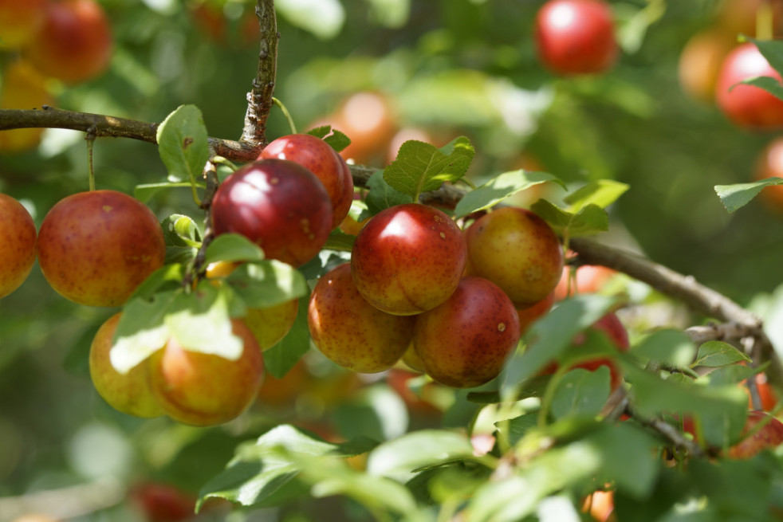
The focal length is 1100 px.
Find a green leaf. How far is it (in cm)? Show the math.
Position in the image: (270, 465)
Opposite edges: (200, 493), (367, 441)
Apparent size = sqrt((367 - 200)^2 + (493 - 441)^2) = 175 px
True size: about 3.8 cm
Depth = focal length * true size / apparent size = 1100 * 3.8 / 175 = 23.9 cm
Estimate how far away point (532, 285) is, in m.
0.253
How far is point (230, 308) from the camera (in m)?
0.192
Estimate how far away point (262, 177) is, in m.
0.201
